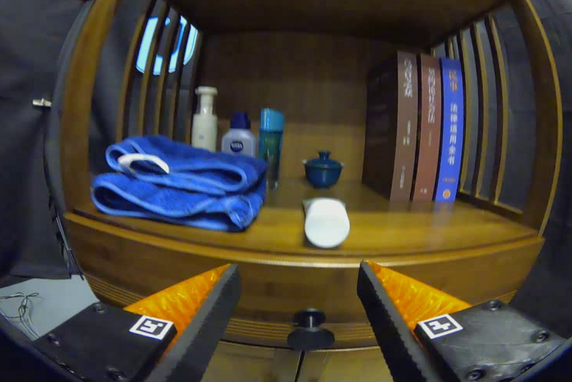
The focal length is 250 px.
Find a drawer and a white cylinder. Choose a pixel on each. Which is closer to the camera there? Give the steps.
Drawer: pixel (294, 296), depth: about 16.9 cm
White cylinder: pixel (326, 222), depth: about 19.2 cm
Depths: 16.9 < 19.2
Closer to the camera: drawer
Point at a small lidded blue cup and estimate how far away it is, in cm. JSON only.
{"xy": [322, 169], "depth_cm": 41.5}
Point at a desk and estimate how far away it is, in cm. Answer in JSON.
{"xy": [418, 227], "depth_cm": 24.7}
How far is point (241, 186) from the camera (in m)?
0.242
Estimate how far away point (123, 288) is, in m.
0.175
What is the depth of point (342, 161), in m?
0.535
